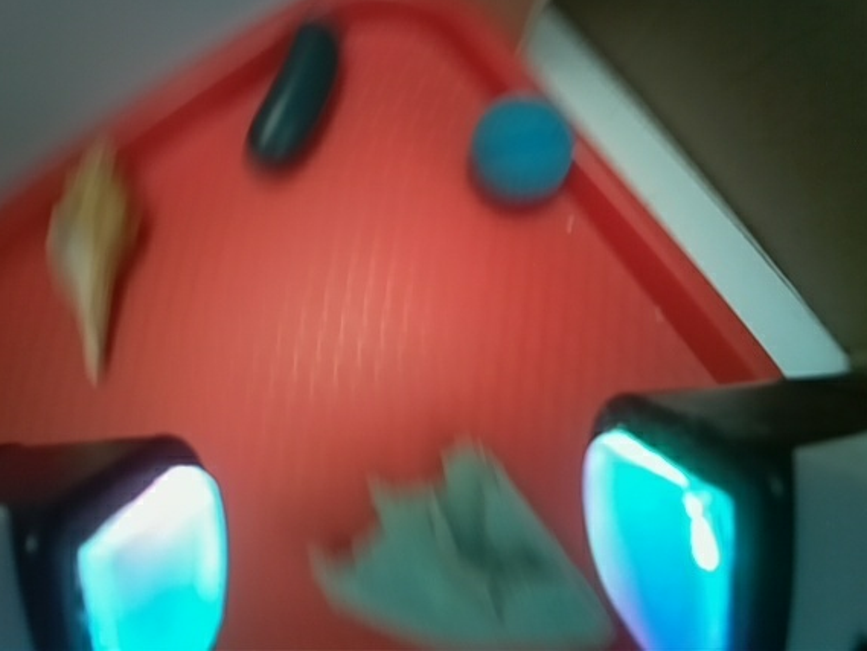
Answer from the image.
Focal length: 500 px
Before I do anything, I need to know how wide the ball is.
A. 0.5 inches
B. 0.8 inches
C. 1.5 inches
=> C
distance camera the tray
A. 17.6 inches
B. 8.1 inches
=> B
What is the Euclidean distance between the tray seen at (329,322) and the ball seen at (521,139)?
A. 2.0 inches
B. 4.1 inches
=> B
